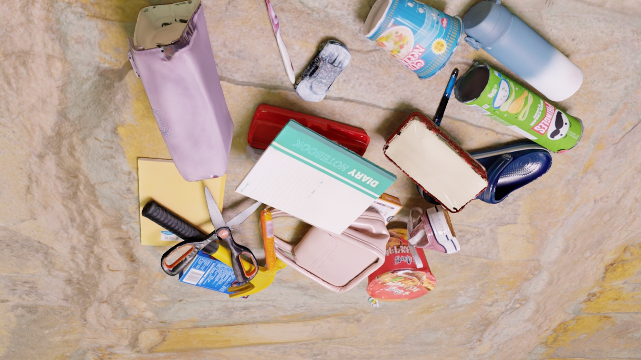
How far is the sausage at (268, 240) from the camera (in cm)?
85.4
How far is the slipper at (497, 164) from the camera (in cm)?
84.3
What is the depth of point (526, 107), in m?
0.724
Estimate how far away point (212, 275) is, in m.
0.938
